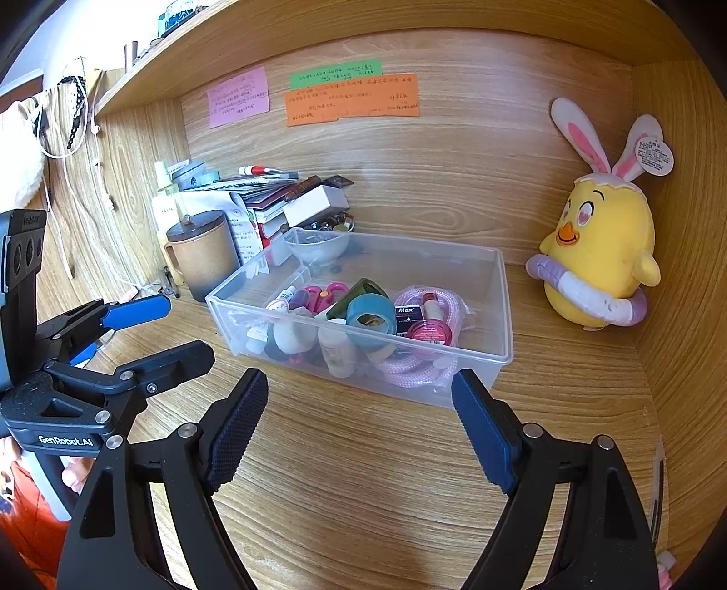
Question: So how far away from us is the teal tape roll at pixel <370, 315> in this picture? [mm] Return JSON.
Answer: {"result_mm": 207}

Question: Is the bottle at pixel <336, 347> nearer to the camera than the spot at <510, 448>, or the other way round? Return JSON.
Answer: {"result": "spot at <510, 448>"}

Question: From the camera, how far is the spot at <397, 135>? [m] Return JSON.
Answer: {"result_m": 0.335}

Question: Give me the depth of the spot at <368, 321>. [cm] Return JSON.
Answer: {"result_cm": 21.1}

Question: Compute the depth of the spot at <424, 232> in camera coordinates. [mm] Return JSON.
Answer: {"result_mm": 406}

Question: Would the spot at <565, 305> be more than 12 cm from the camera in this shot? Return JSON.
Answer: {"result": true}

